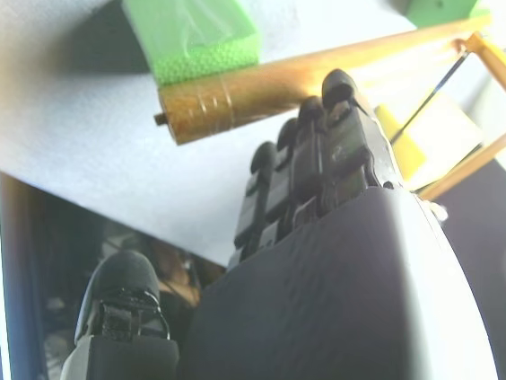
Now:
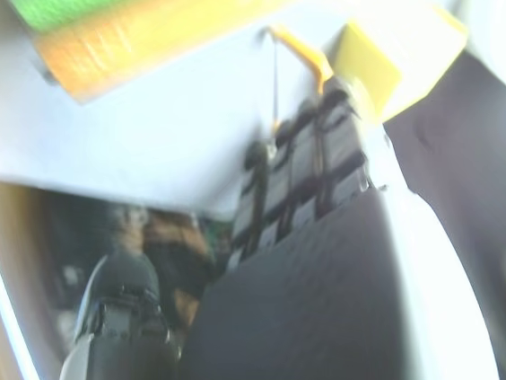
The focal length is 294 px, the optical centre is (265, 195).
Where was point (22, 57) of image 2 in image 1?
[114, 94]
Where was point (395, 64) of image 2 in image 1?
[419, 147]
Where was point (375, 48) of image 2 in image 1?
[402, 131]
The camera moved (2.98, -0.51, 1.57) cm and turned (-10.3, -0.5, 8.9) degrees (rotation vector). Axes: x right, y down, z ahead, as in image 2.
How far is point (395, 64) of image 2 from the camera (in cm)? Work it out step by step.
Same point in image 1: (419, 147)
Lens distortion: small
With the camera's turn undone = (419, 147) rotated by (10.3, 0.5, -8.9) degrees = (417, 65)
Disparity in x = 417 - 395 = 22 px
Pixels from centre = 417 - 265 = 152 px
Depth = (focal length * move right - pixels from centre * move ahead) / disparity = (294 * 2.98 - 152 * 1.57) / 22 = (876.12 - 238.64) / 22 = 637.48 / 22 = 29.0 cm
